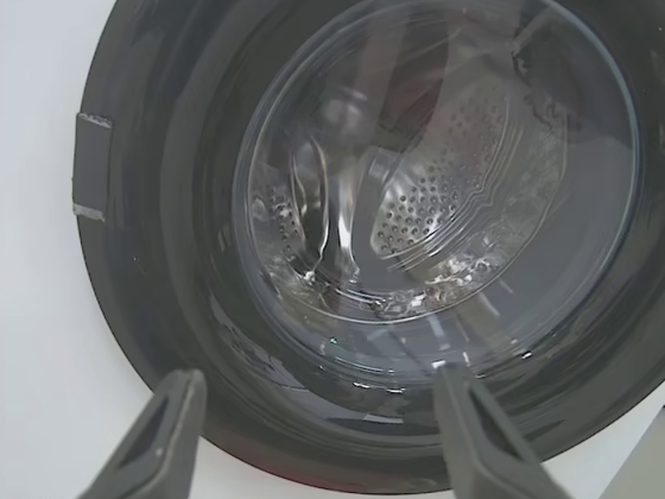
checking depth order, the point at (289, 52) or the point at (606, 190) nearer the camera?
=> point at (289, 52)
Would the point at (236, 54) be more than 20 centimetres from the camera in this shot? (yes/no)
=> Yes
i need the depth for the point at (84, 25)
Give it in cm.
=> 33.0
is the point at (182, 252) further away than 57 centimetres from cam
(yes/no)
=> No
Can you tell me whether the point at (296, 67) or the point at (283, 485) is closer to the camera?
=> point at (296, 67)
